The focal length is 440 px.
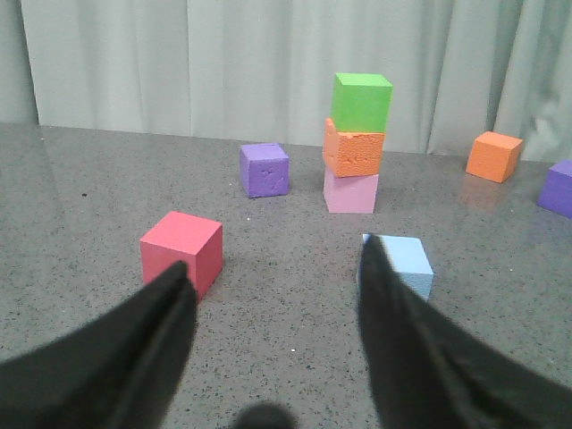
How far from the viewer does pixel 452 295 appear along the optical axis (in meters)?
0.47

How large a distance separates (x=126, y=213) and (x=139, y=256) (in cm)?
10.4

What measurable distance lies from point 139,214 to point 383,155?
44.3cm

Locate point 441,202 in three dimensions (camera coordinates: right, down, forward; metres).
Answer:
(0.229, 0.012, 0.654)

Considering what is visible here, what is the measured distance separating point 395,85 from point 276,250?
1.340 feet

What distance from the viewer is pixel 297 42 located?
750 mm

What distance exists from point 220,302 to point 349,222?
0.735ft

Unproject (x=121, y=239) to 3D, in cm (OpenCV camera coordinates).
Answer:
(-19.8, 5.4, 52.8)

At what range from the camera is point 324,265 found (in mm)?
503

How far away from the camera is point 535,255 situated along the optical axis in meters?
0.54

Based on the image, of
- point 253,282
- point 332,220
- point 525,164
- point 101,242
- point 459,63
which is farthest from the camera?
point 525,164

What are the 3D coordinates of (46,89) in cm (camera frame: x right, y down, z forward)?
(-44.2, -19.3, 81.6)

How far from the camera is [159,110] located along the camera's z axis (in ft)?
2.68

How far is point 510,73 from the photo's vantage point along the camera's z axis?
0.74m

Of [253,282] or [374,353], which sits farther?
[253,282]

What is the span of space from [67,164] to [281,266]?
0.42 metres

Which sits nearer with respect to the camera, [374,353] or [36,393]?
[36,393]

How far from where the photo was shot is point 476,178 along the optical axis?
0.73 m

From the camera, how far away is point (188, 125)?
0.83 metres

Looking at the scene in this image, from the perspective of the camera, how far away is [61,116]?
0.84 metres

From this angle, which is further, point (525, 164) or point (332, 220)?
point (525, 164)

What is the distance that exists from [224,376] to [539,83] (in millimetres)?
722

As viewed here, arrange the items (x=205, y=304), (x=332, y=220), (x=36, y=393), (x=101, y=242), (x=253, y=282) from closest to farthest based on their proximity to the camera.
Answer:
(x=36, y=393)
(x=205, y=304)
(x=253, y=282)
(x=101, y=242)
(x=332, y=220)
